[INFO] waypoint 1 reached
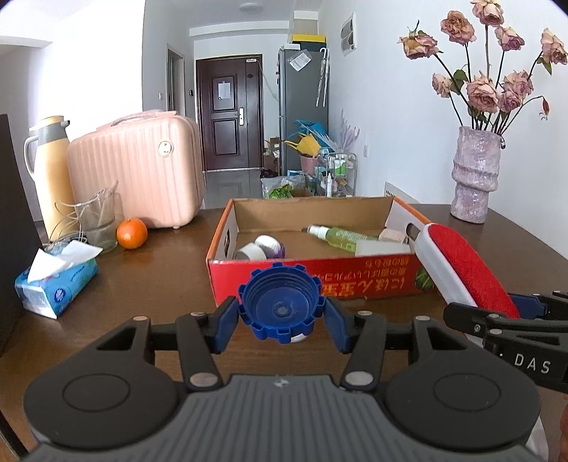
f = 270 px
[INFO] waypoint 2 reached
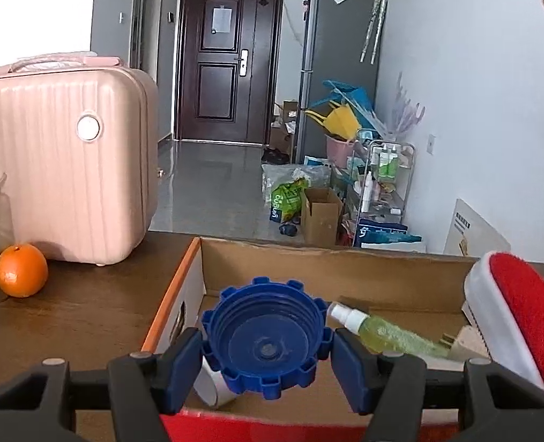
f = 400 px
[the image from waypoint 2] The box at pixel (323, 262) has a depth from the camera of 42.0 centimeters.
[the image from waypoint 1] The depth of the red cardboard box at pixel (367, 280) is 31.4 centimeters.
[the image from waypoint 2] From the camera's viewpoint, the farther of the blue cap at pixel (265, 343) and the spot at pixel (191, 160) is the spot at pixel (191, 160).
